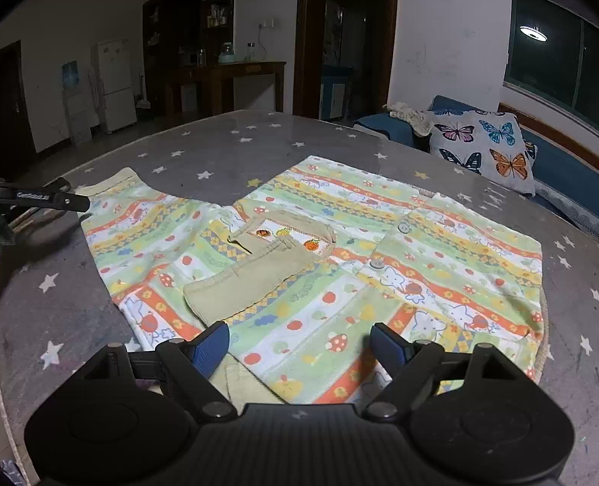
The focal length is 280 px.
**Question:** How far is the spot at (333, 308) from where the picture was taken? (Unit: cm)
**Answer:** 17.5 cm

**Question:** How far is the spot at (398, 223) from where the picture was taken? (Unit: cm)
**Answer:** 28.0 cm

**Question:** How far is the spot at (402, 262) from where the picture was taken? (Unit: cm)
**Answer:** 23.1 cm

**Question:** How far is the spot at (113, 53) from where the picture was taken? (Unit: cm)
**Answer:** 256.6 cm

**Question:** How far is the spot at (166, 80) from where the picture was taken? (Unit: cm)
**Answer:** 200.0 cm

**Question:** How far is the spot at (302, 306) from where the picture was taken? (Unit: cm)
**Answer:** 17.7 cm

